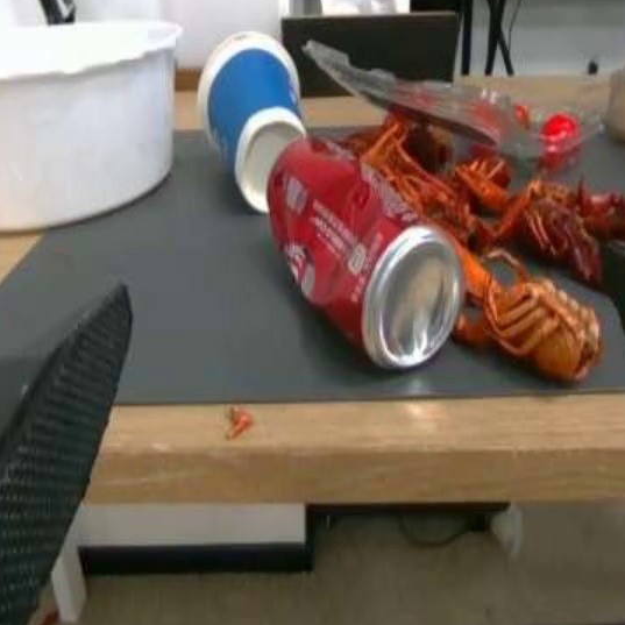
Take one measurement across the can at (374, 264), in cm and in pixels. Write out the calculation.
Physical size ≈ 13.7 cm
Edges: (273, 171), (450, 334)
Size in the image = √((450 − 273)² + (334 − 171)²) = 241 px
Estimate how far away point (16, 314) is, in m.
0.321
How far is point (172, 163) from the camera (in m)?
0.526
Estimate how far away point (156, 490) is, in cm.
24.3
